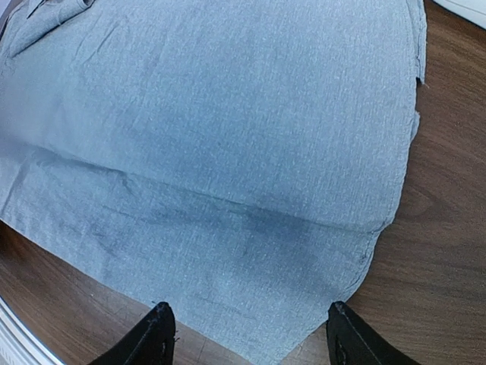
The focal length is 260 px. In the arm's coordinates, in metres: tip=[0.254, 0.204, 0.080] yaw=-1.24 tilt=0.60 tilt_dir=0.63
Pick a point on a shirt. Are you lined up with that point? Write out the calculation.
Shirt: at (228, 137)
Going straight down, the gripper lands at: (271, 281)
Gap right in the picture ≈ -0.026 m
Gap up in the picture ≈ 0.096 m
Picture right, in the arm's axes = (cos(yaw), sin(yaw)) = (cos(-1.24), sin(-1.24)) = (0.325, -0.946)
Picture up, in the arm's axes = (-sin(yaw), cos(yaw)) = (0.946, 0.325)
Move = gap right × picture right + gap up × picture up = -0.026 × (0.325, -0.946) + 0.096 × (0.946, 0.325) = (0.082, 0.056) m
Goal = tip + move = (0.254, 0.204) + (0.082, 0.056) = (0.336, 0.260) m
Length of the move = √(0.082² + 0.056²) = 0.099 m
Lined up (within 0.02 m)? 0.099 ≥ 0.02, so no
